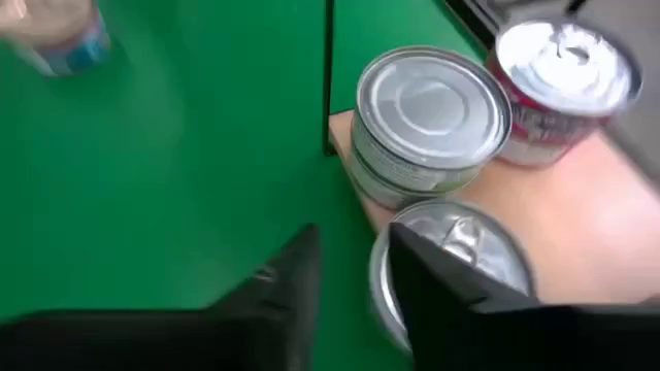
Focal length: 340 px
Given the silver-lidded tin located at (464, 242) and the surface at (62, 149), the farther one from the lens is the surface at (62, 149).
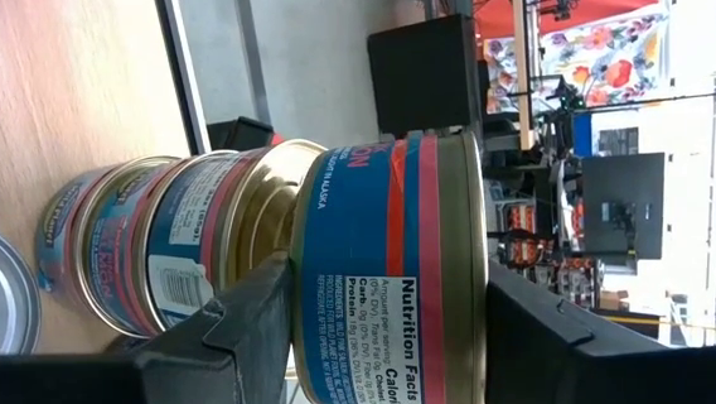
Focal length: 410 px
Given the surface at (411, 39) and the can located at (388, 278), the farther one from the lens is the surface at (411, 39).
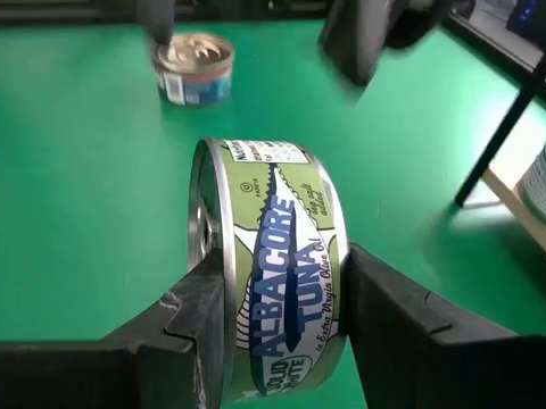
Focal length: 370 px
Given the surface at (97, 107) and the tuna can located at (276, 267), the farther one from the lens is the surface at (97, 107).
